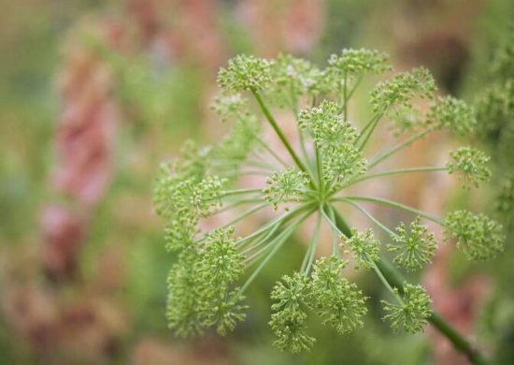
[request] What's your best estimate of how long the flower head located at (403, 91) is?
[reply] 0.9 inches.
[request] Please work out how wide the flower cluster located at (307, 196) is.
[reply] 4.7 inches.
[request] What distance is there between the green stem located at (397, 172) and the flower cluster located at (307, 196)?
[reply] 1.5 inches.
